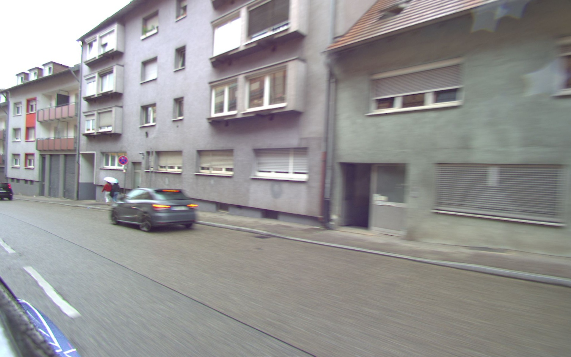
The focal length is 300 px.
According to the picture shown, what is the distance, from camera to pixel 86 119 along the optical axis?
910 inches

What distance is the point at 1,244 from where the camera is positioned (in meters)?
7.13

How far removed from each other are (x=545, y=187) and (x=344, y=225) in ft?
17.2

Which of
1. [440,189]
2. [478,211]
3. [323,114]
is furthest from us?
[323,114]

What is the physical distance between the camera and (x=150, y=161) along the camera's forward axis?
17758 mm

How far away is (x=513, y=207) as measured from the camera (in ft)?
22.2

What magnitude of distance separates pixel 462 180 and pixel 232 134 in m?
9.22

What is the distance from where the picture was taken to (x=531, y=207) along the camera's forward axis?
21.3 feet

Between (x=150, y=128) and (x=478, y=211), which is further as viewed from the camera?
(x=150, y=128)

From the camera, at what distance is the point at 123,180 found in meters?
20.2

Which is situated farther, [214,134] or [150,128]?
[150,128]

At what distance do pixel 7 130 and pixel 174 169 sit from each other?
30.2m

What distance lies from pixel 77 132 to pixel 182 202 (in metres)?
24.9

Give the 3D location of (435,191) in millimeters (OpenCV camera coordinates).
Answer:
(3986, 353, 7658)

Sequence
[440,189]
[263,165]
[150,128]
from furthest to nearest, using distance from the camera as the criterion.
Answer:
[150,128] → [263,165] → [440,189]

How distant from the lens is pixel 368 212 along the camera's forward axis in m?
12.2

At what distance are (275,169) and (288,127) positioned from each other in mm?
1778

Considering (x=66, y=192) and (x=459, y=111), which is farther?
(x=66, y=192)

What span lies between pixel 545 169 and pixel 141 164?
19.1 metres

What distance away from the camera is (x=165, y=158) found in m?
17.5

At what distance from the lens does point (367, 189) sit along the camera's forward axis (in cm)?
1204

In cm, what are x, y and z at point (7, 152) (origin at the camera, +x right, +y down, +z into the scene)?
(-3088, -273, 3348)

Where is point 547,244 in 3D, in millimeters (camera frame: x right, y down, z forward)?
(5582, 1359, 6218)
